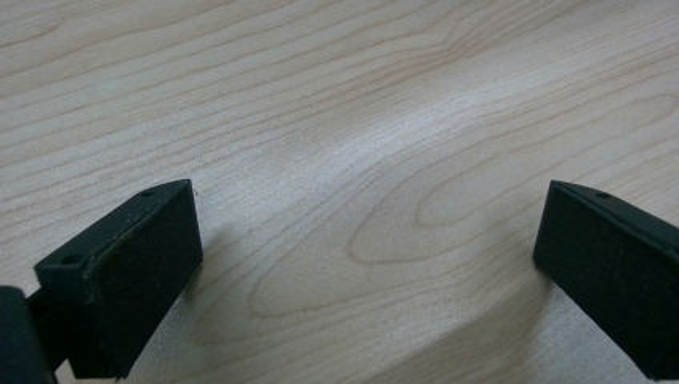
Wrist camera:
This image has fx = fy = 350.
Q1. does the surface at [332, 320] exceed 0.2 metres in distance from the camera
A1. no

Q2. Is the surface at [598, 300] set back farther from the camera than the surface at [413, 204]?
A2. no

Q3. In terms of distance to the camera, which is greater: the surface at [389, 349] or the surface at [289, 26]? Answer in a sentence.
A3. Looking at the surface at [389, 349] and the surface at [289, 26], the one further back is the surface at [289, 26].

